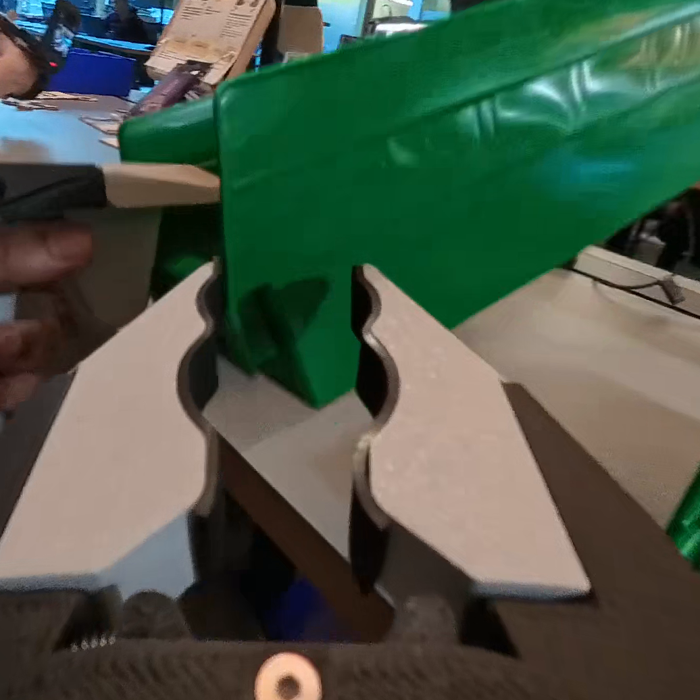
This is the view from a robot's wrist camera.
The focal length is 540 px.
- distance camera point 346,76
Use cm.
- 14.3 cm
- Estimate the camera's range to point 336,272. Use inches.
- 6.2 in
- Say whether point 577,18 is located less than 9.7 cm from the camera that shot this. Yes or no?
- no
